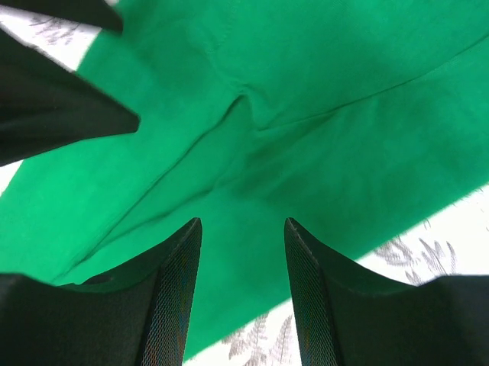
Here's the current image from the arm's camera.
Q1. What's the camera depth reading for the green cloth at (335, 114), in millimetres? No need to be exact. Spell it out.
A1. one hundred seventy-one millimetres

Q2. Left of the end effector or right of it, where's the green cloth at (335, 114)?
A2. right

